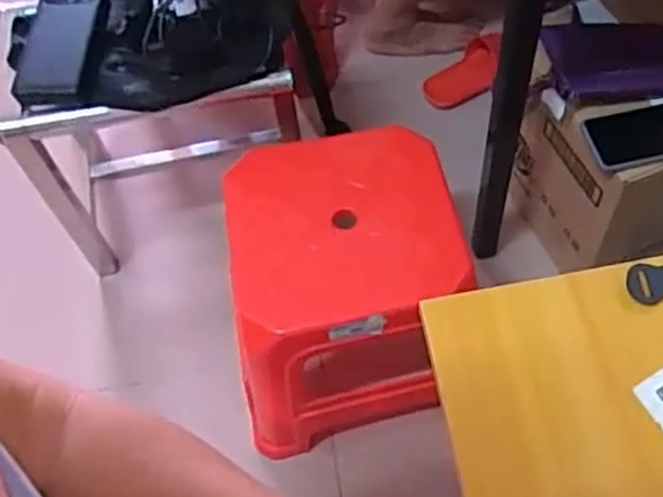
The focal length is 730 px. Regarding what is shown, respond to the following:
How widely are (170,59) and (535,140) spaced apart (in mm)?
468

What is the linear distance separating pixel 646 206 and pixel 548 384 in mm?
541

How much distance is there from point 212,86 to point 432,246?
31.5cm

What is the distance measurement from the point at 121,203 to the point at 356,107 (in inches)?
16.98

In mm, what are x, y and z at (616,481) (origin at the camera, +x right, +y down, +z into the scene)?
(168, 138, 411)

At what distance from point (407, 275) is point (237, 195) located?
214 mm

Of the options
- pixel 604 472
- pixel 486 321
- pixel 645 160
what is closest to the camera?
pixel 604 472

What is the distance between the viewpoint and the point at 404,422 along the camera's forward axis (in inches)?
37.83

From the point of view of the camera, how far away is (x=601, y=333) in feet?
1.492

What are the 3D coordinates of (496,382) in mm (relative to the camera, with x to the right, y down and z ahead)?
(104, 83, 447)

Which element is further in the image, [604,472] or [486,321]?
[486,321]

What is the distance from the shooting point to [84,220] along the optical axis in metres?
1.043

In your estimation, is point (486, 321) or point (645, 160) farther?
point (645, 160)

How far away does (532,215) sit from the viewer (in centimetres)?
104.2

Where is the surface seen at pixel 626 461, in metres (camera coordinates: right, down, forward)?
(0.176, 0.128, 0.416)

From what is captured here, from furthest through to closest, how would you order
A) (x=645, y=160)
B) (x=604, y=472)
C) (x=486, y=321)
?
(x=645, y=160)
(x=486, y=321)
(x=604, y=472)

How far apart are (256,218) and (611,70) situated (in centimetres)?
45.3

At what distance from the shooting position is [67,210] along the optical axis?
1.014 metres

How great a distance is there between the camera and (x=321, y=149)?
2.784ft

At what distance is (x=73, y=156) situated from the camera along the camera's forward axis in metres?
1.079

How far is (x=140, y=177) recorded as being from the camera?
1.130 meters

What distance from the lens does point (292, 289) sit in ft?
2.548

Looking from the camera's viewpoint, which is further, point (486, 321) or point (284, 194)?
point (284, 194)
